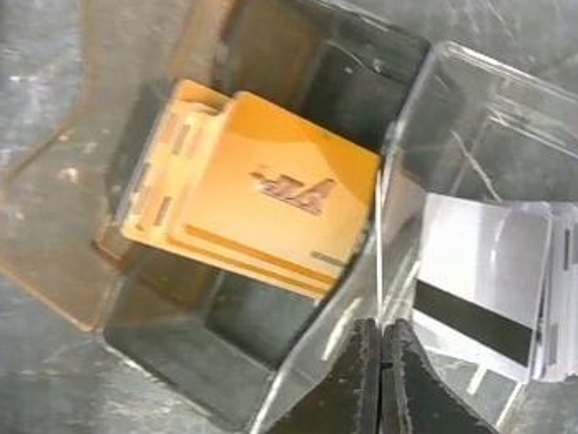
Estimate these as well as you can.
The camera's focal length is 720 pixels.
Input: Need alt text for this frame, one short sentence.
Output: Dark gripper jaws over two see-through plastic boxes, one holding flat orange items and the other flat white ones.
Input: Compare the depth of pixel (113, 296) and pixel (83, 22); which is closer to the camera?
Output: pixel (113, 296)
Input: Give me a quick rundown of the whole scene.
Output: Two see-through plastic boxes sit side by side on a mottled grey surface, with a brownish translucent panel at the left. The left box holds a stack of flat orange items with dark printing, and the right one holds flat white items with a black stripe. Dark gripper jaws come in from the bottom edge.
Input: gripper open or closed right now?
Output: Closed, or nearly so
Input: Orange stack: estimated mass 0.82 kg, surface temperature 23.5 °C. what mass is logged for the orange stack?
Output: 0.82 kg
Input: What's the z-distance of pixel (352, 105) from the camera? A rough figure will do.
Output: 326 millimeters
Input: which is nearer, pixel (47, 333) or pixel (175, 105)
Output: pixel (175, 105)
